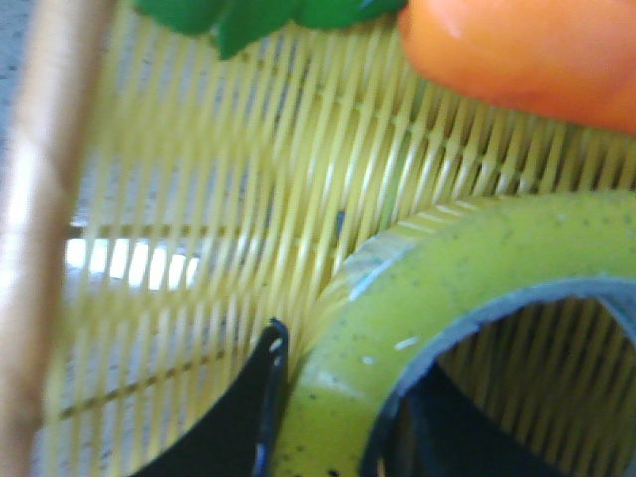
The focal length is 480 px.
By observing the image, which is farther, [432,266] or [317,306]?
[317,306]

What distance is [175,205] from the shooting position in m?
0.120

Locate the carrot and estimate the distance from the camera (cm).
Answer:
[527,50], 11.0 cm

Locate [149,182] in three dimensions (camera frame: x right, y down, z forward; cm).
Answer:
(-4.0, -1.1, 11.2)

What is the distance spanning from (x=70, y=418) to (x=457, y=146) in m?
0.123

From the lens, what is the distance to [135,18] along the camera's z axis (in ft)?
0.326

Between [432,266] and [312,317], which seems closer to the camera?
[432,266]

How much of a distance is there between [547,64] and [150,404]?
0.127 meters

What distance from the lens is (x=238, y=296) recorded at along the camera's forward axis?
143 millimetres

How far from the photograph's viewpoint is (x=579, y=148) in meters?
0.141

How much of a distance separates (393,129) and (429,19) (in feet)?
0.120

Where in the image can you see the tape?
(417, 288)

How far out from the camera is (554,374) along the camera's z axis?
0.146m

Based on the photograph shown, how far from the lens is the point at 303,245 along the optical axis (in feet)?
0.482

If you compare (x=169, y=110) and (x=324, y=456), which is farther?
(x=169, y=110)

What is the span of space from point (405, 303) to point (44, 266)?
0.072m

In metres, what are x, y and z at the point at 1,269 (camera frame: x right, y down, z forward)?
(-0.062, 0.008, 0.096)

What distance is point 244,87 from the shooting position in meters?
0.129

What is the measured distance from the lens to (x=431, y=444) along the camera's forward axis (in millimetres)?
68
